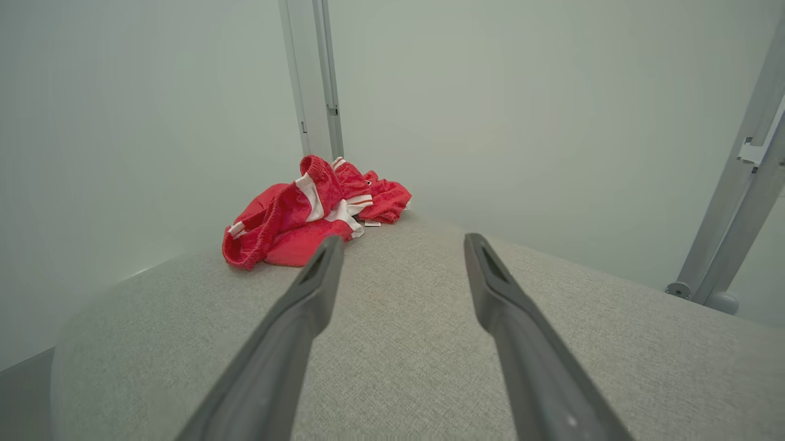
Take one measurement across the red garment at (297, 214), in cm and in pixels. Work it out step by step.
True size ≈ 27.2 cm
Endpoints: (222, 250), (377, 176)
Apparent size = √((377 − 222)² + (250 − 176)²) = 172 px
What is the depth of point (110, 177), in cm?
65.2
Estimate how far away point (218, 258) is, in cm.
43.0
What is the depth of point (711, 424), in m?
0.190
